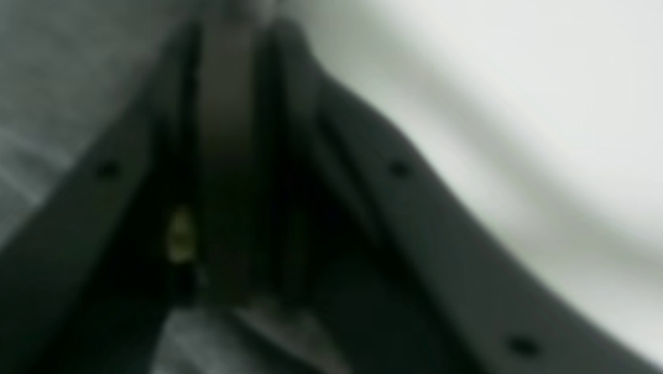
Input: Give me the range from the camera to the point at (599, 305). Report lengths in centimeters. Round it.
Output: 12 cm
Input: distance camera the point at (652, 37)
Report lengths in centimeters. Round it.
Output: 11 cm
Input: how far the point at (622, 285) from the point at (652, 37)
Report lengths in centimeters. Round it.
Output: 4 cm
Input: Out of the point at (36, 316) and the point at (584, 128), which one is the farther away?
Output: the point at (584, 128)
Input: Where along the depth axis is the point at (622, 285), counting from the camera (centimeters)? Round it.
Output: 12 cm
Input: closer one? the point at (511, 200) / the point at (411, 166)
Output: the point at (411, 166)
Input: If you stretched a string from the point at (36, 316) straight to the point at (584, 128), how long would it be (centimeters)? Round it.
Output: 9 cm
